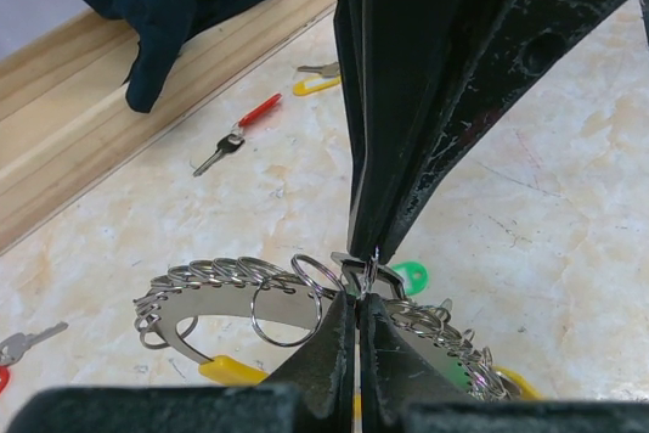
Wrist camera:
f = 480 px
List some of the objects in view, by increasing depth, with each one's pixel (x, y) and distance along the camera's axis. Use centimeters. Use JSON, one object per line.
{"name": "metal key ring", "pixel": [259, 269], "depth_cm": 15.5}
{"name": "metal key ring", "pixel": [229, 269], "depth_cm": 15.5}
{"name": "metal key ring", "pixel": [203, 269], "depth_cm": 15.6}
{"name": "red key tag", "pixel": [264, 108], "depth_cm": 42.1}
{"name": "yellow key tag", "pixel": [314, 84], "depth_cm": 43.9}

